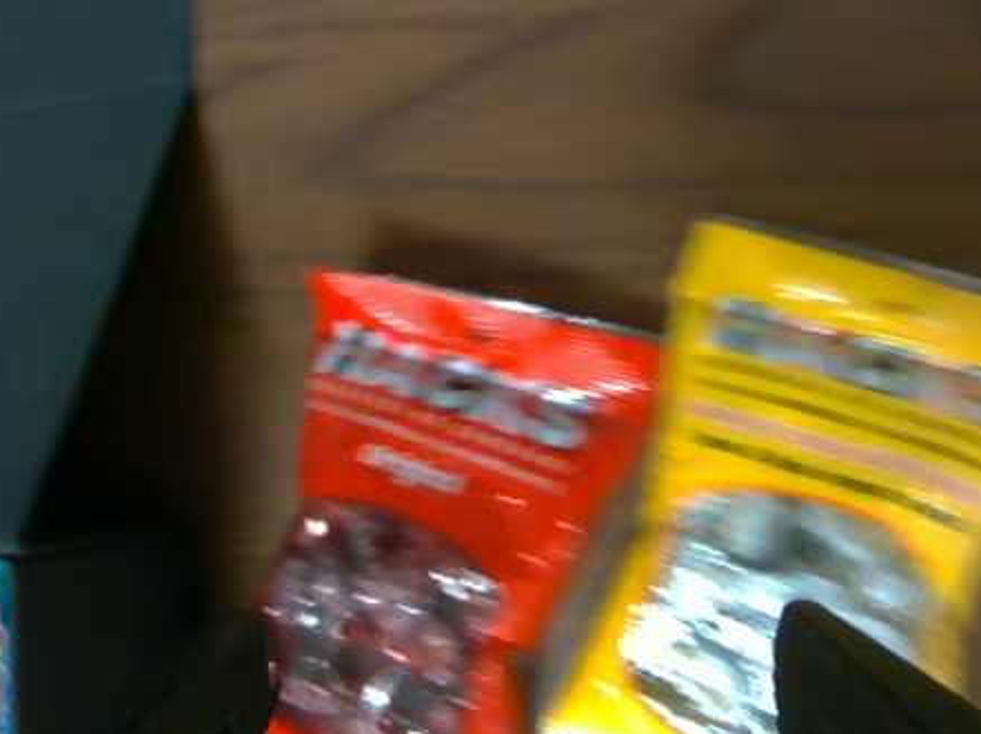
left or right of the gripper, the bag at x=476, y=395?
left

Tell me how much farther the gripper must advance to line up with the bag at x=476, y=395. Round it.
0.13 m

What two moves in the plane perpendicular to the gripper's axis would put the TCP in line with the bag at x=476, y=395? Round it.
0.01 m to the left, 0.02 m down

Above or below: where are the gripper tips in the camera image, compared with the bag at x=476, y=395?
below

